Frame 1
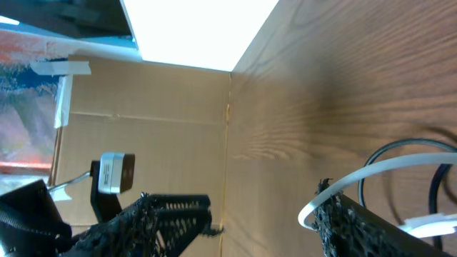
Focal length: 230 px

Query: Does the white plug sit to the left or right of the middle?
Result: Left.
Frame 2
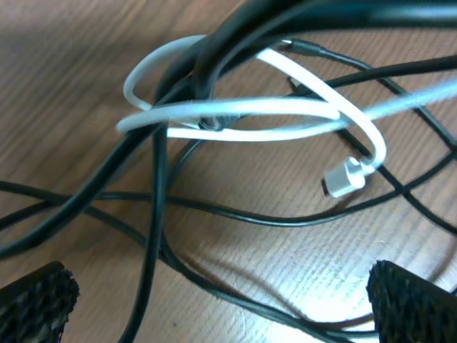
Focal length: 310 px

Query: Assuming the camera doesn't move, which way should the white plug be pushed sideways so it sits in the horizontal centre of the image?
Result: Left.
